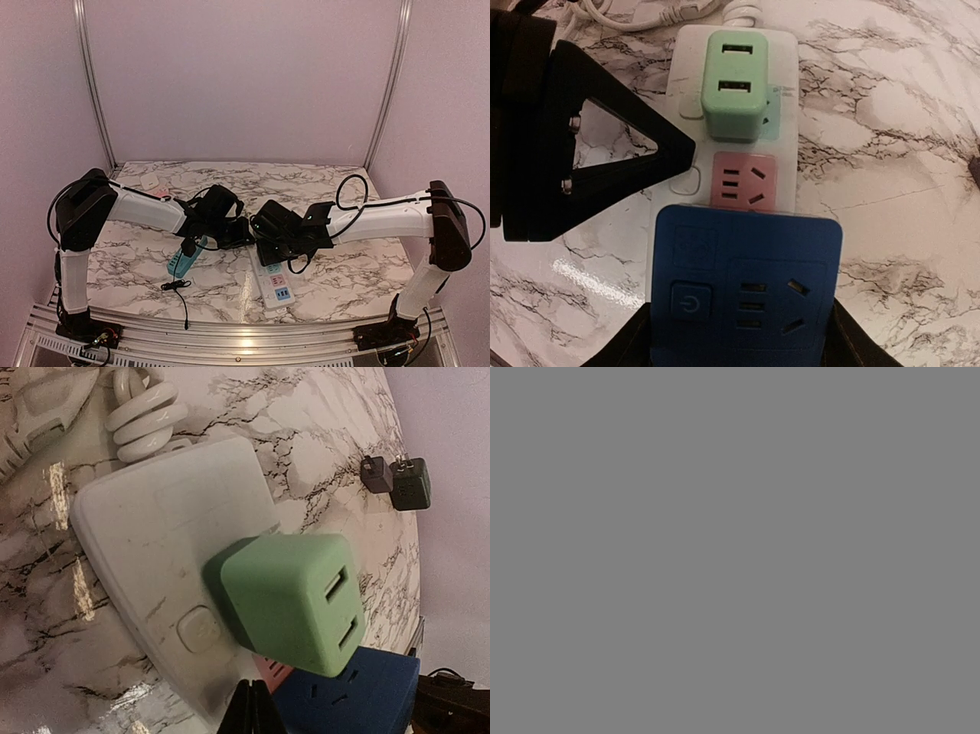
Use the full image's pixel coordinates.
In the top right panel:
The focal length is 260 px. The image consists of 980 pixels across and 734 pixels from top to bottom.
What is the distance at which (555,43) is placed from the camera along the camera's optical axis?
183mm

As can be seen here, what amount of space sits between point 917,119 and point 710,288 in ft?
0.685

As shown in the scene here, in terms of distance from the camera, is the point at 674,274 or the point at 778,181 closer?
the point at 674,274

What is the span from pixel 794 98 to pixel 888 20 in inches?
6.44

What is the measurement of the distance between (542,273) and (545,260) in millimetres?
12

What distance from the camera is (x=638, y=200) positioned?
16.7 centimetres

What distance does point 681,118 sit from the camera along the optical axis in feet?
0.467

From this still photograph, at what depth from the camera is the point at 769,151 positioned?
0.140 metres

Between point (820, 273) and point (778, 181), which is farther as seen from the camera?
point (778, 181)

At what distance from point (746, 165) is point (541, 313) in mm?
197

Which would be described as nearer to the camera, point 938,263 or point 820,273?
point 820,273

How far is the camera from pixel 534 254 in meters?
0.162

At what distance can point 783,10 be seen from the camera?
18.6 cm

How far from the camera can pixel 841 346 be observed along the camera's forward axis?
65mm

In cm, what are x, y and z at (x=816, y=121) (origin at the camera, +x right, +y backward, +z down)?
(6.1, -17.5, -4.2)

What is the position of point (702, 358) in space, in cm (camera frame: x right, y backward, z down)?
(-0.9, -7.3, 5.8)

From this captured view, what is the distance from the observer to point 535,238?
2.83 inches
